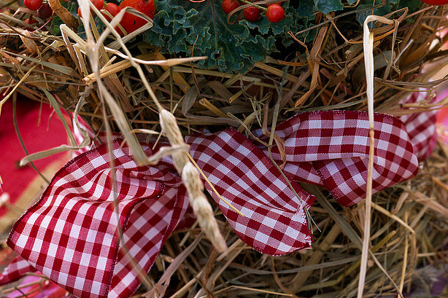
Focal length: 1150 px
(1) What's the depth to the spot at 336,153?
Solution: 52.4 cm or so.
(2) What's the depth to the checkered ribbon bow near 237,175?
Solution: 52.4 cm or so.
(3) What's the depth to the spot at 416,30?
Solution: 53.9 cm or so.
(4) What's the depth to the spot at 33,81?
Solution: 53.1 cm or so.
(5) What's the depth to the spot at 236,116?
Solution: 54.1 cm or so.
